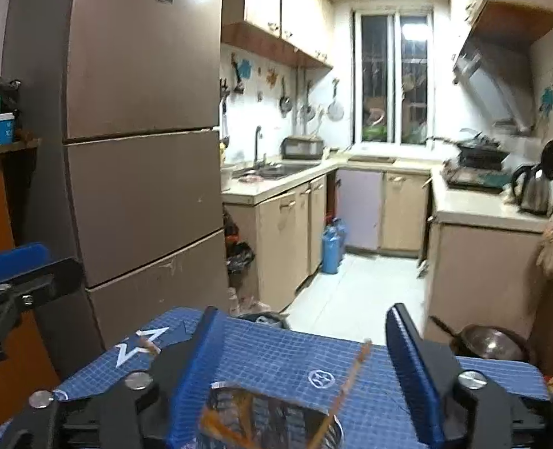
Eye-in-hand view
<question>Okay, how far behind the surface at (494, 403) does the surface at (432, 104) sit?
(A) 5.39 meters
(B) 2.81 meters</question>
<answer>(B) 2.81 meters</answer>
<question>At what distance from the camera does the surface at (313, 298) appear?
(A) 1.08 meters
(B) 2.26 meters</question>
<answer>(B) 2.26 meters</answer>
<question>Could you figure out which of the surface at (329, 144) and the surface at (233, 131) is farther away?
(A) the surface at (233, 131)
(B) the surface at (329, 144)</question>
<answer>(B) the surface at (329, 144)</answer>
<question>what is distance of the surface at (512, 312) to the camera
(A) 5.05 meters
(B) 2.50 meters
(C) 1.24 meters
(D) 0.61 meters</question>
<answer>(C) 1.24 meters</answer>
